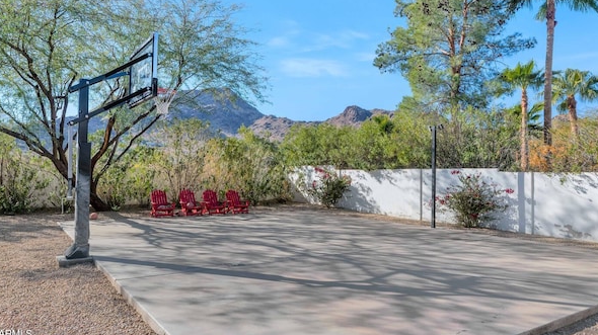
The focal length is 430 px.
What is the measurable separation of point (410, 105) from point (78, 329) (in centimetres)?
2032

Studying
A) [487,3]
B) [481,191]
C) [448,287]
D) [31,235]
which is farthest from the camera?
[487,3]

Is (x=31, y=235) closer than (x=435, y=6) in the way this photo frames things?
Yes

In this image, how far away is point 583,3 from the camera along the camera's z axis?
1488cm

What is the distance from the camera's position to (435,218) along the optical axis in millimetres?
11023

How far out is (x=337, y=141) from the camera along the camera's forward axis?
16.5 m

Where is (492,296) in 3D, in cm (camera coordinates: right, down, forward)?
(197, 132, 445)

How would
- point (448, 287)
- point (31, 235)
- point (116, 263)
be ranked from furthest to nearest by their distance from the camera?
point (31, 235) > point (116, 263) > point (448, 287)

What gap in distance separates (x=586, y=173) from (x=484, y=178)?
7.21 ft

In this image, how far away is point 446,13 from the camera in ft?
65.9

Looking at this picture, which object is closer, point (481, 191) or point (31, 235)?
point (31, 235)

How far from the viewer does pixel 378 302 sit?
13.7 ft

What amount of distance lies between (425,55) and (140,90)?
1812 centimetres

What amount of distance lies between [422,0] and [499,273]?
59.4ft

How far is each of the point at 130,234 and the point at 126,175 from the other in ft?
18.3

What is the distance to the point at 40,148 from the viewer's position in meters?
11.7

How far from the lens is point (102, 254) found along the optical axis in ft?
21.1

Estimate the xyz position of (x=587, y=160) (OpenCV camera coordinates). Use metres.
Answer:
(5.99, -0.15, 9.07)

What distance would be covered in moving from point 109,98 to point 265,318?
401 inches

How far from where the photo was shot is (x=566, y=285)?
4.94 metres

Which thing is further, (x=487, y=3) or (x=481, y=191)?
(x=487, y=3)

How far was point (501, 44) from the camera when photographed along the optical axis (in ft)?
66.7

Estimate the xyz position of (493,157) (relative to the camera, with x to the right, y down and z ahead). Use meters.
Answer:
(5.19, -0.27, 11.66)
